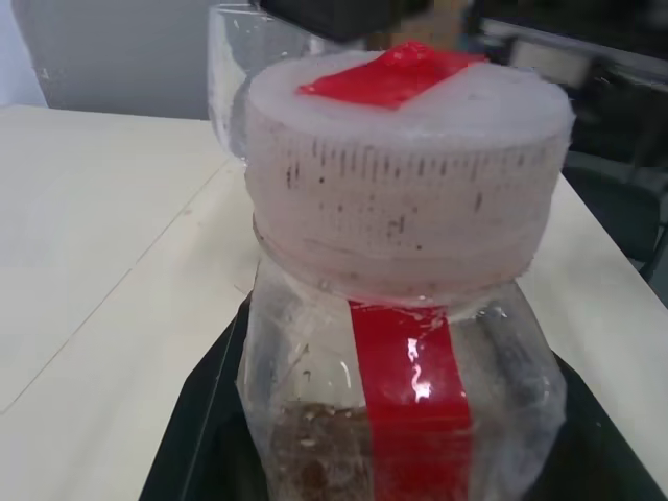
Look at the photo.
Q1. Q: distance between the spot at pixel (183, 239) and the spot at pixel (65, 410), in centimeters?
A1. 17.2 cm

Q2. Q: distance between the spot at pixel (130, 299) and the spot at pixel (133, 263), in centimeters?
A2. 4.6 cm

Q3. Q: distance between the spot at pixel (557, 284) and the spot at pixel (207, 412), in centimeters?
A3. 33.1 cm

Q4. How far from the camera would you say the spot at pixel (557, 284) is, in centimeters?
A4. 32.6 cm

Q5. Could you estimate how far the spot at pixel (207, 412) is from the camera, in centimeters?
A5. 6.0 cm

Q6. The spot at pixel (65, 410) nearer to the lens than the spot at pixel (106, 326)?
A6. yes

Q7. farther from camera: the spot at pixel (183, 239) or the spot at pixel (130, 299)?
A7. the spot at pixel (183, 239)

